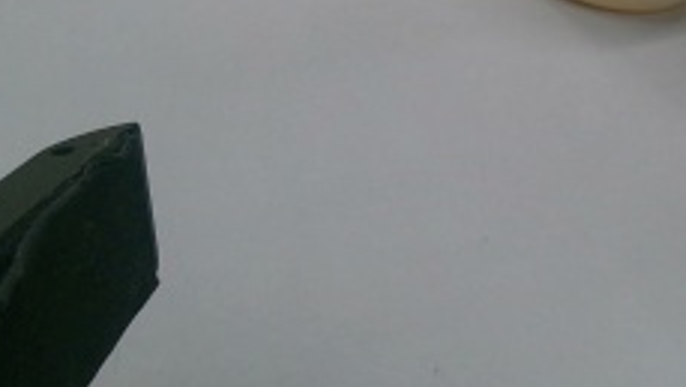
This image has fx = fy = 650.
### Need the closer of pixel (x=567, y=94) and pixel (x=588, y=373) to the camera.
It looks like pixel (x=588, y=373) is nearer.

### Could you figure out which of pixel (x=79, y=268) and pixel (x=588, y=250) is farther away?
Pixel (x=588, y=250) sits farther back.

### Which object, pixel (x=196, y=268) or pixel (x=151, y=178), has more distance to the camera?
Pixel (x=151, y=178) is further away.

